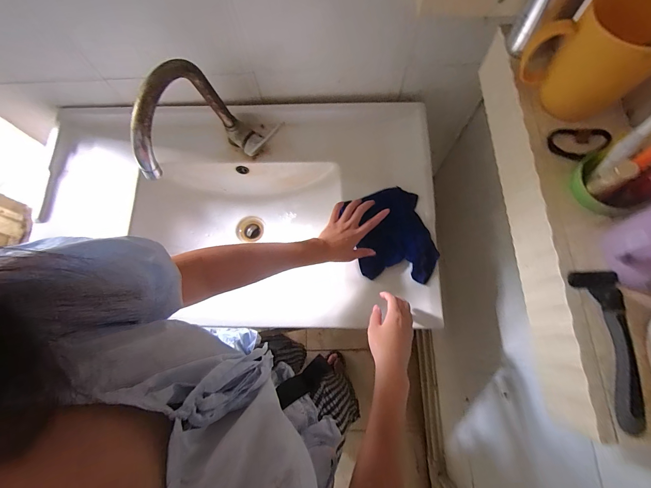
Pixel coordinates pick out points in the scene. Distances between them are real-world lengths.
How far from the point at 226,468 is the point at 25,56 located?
0.781 m

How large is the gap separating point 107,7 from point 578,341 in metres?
0.810

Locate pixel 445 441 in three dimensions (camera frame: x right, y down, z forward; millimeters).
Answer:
(359, 588, 937)

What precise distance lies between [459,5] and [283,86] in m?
0.380

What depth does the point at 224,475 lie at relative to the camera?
203 millimetres

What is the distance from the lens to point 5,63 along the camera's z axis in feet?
1.901

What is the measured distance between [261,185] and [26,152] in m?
1.923

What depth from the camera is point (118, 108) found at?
26.87 inches

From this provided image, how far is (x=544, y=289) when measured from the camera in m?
0.336

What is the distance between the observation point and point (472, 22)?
518mm

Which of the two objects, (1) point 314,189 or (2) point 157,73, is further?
(1) point 314,189

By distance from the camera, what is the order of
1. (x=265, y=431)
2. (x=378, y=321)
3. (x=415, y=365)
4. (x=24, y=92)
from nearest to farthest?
(x=265, y=431) < (x=378, y=321) < (x=24, y=92) < (x=415, y=365)

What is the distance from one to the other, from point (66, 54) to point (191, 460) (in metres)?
0.731

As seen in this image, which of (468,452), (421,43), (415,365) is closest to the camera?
(421,43)

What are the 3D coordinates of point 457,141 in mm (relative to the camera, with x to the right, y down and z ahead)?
(348, -269, 828)

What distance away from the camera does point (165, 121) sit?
693mm

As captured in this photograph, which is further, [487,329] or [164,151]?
[487,329]

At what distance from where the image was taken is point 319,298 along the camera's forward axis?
0.591 meters

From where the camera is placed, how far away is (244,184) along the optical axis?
0.752 meters

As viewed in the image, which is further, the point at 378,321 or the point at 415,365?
the point at 415,365

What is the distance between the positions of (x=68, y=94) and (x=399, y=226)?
73.2cm

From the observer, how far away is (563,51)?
0.310 m

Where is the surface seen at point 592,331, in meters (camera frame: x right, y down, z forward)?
(0.250, 0.081, 0.293)
